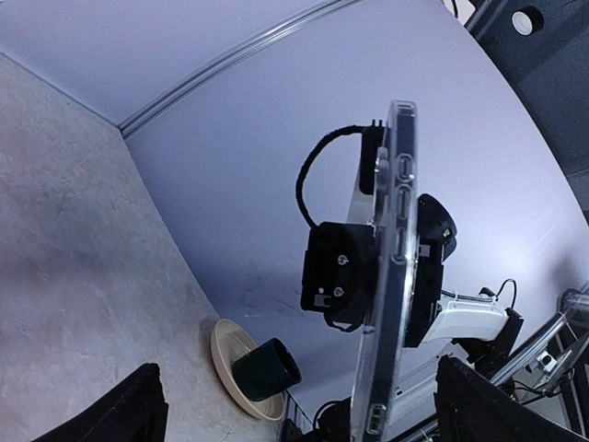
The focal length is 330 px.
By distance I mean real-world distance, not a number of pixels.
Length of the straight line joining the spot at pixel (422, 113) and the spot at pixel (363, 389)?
That's roughly 0.739m.
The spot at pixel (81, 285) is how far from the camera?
Roughly 0.286m.
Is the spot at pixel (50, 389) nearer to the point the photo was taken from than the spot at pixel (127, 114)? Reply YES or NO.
YES.
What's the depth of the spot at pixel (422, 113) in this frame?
Maybe 0.709m.
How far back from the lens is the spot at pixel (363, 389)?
Roughly 0.103m from the viewpoint.
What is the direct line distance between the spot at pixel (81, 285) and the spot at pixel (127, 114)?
~0.543m
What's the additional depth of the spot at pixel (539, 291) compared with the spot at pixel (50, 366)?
That's about 0.476m.
